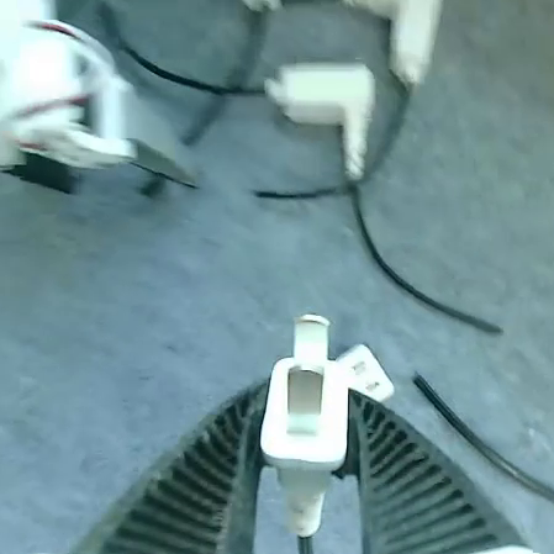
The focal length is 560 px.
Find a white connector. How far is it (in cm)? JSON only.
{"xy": [315, 93], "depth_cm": 29.8}
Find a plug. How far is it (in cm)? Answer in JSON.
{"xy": [416, 17], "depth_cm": 31.7}
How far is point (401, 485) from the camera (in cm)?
9.6
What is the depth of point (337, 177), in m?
0.319
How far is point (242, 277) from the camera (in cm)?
30.8
